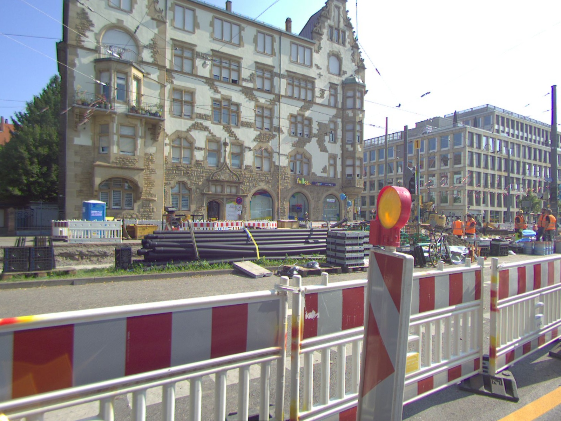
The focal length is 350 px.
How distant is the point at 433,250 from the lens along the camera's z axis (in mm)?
10369

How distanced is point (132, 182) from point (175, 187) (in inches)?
142

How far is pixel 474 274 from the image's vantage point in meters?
3.28

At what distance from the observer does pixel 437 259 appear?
10.9m

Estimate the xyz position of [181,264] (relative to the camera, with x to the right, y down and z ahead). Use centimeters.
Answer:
(-222, 115, 759)

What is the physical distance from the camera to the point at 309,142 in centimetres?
3513

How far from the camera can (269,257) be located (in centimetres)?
886

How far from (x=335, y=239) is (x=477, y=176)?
7570cm

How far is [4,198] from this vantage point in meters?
44.5

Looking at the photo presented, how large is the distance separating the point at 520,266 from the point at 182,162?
26520 mm

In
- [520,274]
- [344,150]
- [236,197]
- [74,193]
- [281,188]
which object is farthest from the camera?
[344,150]

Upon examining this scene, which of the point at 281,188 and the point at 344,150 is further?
the point at 344,150

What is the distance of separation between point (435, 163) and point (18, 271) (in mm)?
79102

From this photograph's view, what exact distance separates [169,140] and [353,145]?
19.3m

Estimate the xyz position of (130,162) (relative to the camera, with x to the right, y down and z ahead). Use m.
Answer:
(-10.84, -3.29, 24.36)

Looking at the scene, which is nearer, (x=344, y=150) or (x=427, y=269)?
(x=427, y=269)

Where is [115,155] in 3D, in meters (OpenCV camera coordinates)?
(-11.69, -3.72, 23.84)

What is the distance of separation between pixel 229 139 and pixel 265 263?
23.4 meters

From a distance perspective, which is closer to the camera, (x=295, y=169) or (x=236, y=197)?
(x=236, y=197)

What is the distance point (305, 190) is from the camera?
34.9 metres

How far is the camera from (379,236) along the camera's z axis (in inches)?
64.1

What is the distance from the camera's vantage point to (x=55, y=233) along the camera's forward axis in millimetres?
18627

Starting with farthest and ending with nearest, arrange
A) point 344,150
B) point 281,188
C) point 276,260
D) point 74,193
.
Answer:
point 344,150
point 281,188
point 74,193
point 276,260
